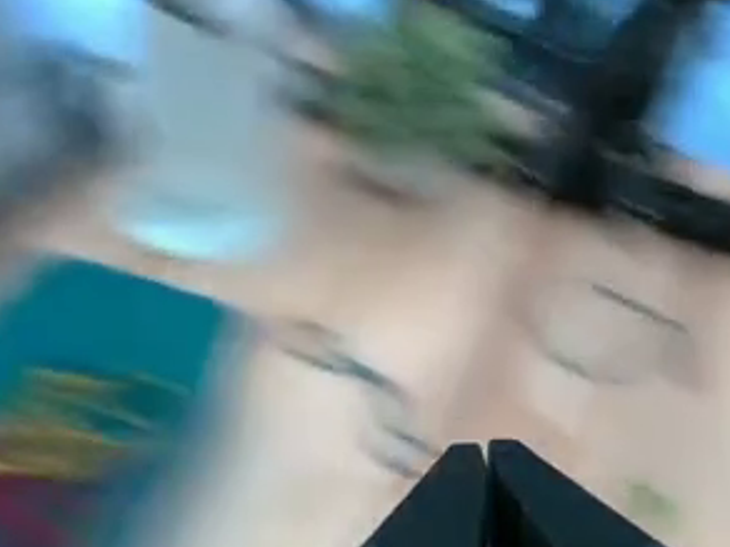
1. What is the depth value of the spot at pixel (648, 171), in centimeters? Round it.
79 centimeters
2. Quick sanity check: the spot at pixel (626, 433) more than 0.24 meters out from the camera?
Yes
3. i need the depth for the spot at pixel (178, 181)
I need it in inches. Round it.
22 inches
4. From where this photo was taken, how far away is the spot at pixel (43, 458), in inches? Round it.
16 inches
